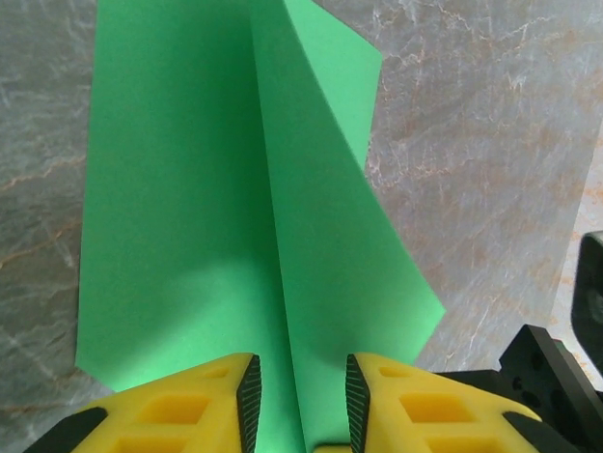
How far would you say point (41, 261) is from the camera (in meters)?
0.077

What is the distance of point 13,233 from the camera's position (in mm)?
72

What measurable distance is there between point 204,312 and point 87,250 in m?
0.035

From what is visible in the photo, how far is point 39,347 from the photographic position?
0.080m

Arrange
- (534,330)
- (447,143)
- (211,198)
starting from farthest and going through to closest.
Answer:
1. (447,143)
2. (534,330)
3. (211,198)

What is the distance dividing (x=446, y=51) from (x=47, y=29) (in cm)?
15.9

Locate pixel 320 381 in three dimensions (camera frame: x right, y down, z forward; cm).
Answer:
(0.6, 4.5, 11.0)

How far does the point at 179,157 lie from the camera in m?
0.092

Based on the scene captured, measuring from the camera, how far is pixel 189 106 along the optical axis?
91 millimetres

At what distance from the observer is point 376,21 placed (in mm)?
134

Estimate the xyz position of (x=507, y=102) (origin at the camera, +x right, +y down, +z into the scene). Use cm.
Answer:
(13.1, -7.8, 24.1)

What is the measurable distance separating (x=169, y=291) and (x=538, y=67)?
294mm

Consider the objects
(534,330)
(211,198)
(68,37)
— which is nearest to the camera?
(68,37)

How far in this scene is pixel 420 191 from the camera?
0.185m

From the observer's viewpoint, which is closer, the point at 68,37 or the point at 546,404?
the point at 68,37

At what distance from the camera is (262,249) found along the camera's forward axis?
11.2 cm

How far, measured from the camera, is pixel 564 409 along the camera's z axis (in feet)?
0.415

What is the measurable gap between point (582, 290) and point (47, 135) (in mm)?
157

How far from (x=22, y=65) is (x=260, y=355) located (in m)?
0.095

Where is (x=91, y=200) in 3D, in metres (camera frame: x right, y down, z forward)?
(-0.045, -0.006, 0.081)

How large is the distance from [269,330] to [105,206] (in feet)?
0.205

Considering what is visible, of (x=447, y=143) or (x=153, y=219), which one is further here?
(x=447, y=143)

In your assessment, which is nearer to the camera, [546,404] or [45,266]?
[45,266]
